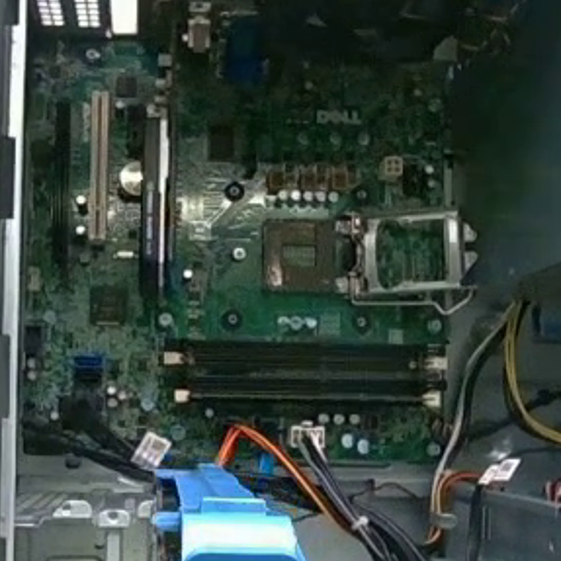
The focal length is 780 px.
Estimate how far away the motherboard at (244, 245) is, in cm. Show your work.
True span ≈ 20.5 cm
Edges: (237, 418), (252, 67)
Span in pixels = √((252 - 237)² + (418 - 67)²) = 351 px
Distance from the camera = focal length × true span / span in pixels = 780 × 20.5 / 351 = 45.6 cm
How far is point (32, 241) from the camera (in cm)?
44.7
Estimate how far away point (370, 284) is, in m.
0.443
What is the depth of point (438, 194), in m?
0.454
